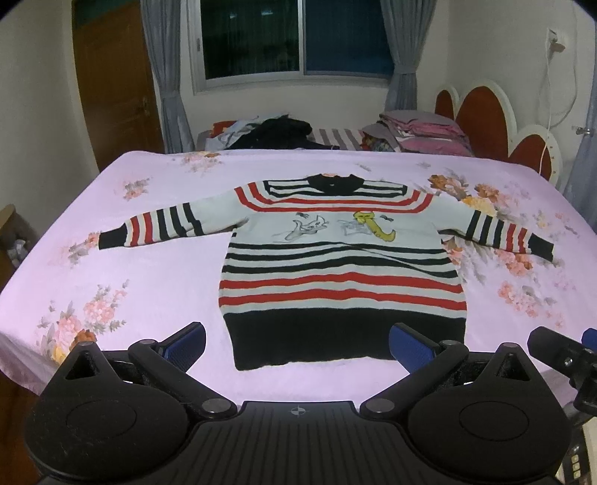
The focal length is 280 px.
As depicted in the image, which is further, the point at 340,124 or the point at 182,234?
the point at 340,124

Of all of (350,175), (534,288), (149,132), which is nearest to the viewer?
(534,288)

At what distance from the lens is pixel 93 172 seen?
222.2 centimetres

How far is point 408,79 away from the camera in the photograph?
178.1 cm

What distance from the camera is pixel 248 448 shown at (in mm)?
47

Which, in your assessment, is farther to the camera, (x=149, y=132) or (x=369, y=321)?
(x=149, y=132)

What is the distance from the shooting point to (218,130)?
5.890ft

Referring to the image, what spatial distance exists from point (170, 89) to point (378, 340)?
2293mm

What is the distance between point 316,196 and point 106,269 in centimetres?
52.1

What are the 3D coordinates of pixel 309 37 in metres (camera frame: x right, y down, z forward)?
(0.080, -1.745, 1.692)

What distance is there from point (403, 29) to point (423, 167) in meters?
1.639

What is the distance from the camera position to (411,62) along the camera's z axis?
1688 mm

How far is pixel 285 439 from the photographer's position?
0.050 metres

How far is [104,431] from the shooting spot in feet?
0.136

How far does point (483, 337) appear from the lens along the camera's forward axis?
369 millimetres

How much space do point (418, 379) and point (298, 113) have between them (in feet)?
7.651

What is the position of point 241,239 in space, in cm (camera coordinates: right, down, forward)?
(-11.7, -3.9, 56.0)

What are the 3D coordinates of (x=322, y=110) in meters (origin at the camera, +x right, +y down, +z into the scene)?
(0.190, -1.207, 2.048)

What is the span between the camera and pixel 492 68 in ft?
3.706

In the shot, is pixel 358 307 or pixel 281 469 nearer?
pixel 281 469

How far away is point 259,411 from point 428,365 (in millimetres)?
56

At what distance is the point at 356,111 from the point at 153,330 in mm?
2239

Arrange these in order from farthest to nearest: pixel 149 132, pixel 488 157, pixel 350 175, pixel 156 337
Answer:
1. pixel 149 132
2. pixel 488 157
3. pixel 350 175
4. pixel 156 337
